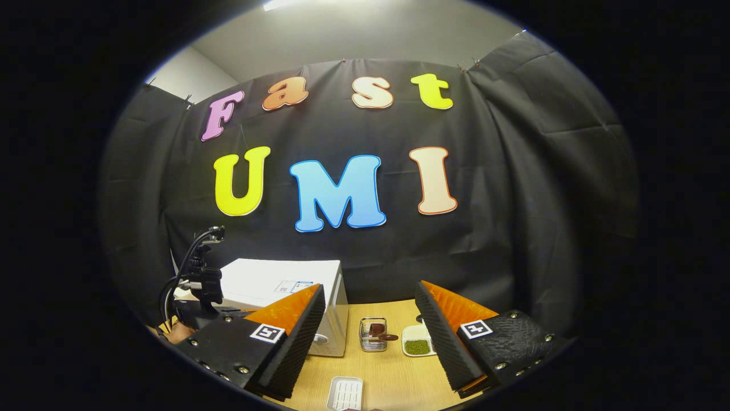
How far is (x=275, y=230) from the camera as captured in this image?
66.4cm

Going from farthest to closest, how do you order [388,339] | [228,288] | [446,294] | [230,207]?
[230,207], [228,288], [388,339], [446,294]

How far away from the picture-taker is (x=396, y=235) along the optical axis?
0.691m

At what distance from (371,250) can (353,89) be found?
31.63 inches

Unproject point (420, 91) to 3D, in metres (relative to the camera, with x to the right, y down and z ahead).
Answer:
(0.262, -0.647, 0.678)

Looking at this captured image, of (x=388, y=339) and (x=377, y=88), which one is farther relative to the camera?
(x=377, y=88)

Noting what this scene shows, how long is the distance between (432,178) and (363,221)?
0.335 m

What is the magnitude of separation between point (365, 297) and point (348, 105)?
3.007 feet

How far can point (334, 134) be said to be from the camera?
0.668 metres

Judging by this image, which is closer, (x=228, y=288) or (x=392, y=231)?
(x=228, y=288)

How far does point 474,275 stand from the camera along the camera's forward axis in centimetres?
66.0

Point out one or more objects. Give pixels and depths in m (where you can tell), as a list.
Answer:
- table (393, 371)
- oven (285, 285): 0.400 m
- small wire basket (373, 334)
- white ridged tray (346, 393)

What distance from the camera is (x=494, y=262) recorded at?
0.635 metres

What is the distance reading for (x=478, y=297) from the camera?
2.080 feet

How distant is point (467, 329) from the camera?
0.062 meters

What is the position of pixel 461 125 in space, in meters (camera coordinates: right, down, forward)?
(0.437, -0.436, 0.671)

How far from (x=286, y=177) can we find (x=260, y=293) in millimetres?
492

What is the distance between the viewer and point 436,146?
2.257 feet
